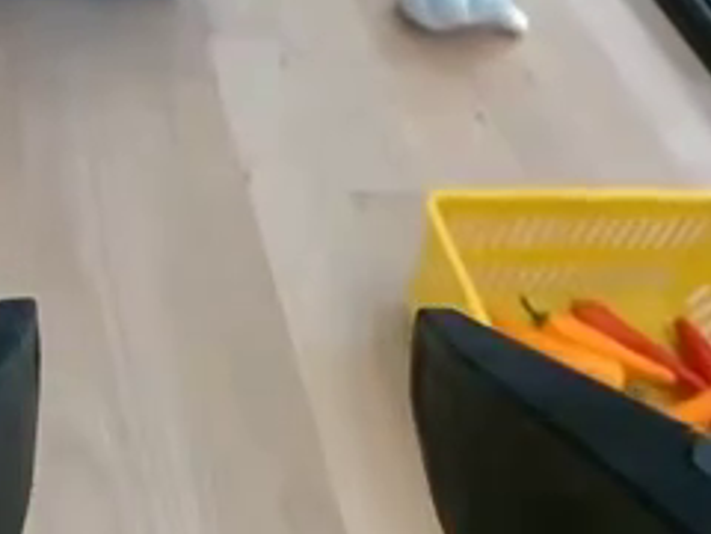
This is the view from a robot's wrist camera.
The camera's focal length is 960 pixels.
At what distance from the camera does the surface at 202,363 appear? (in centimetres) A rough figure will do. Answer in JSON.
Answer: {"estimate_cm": 35}
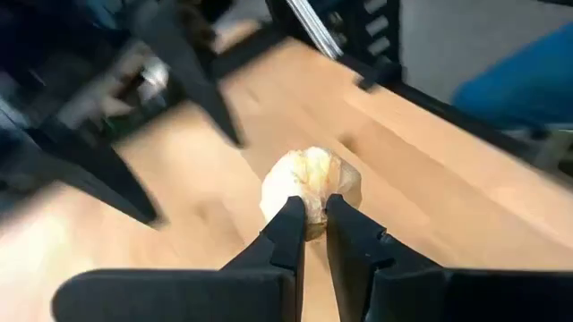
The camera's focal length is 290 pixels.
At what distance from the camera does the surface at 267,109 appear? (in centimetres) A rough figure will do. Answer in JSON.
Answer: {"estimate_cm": 39}
